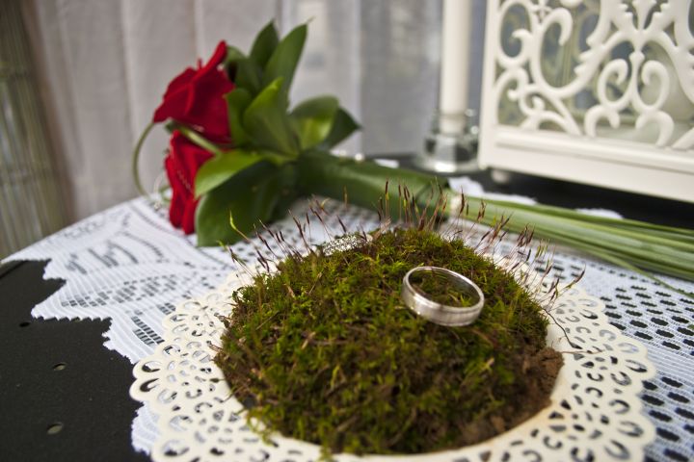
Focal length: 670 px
### Width across the candle holder at (450,144), please. Give it in centimeters. Digits only.
4.3

### Using depth, how far is the moss clump at (384,350) from the red rose at (183,179)? Give it in centimeters. Digits only.
16.3

### What is the depth value of the red rose at (183,179)? Give it in centimeters. Digits only.
30.9

### What would the silver wedding ring at (438,308) measure tip to tip? Give it in centimeters. Digits only.
2.3

### how long the moss clump at (384,350) in real life
Give it in centimeters. Digits only.
9.5

### checking depth order, the moss clump at (384,350) or the candle holder at (450,144) nearer the camera?
moss clump

### Next, the distance between the silver wedding ring at (438,308) and the candle holder at (450,144). Give it in centimeters. Digits only.
22.1

### What is the depth value of the silver wedding ring at (438,308)? Give it in centimeters. Digits only.
18.4

